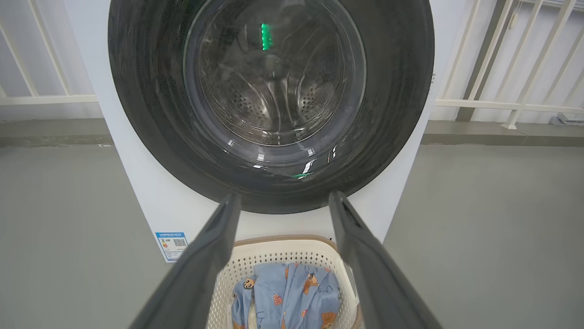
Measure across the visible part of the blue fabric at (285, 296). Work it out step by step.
Actual size ≈ 20.5 cm
Edge pixels: (236, 296), (338, 296)
Apparent size = 338 − 236 = 102 px
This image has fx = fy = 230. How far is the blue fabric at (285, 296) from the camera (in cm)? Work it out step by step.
Depth = focal length × actual size / apparent size = 230 × 20.5 / 102 = 46.2 cm
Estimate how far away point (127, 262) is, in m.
0.583
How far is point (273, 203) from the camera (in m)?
0.446
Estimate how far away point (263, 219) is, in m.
0.515
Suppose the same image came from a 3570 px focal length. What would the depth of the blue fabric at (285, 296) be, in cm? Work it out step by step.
Depth = focal length × actual size / apparent size = 3570 × 20.5 / 102 = 717.5 cm
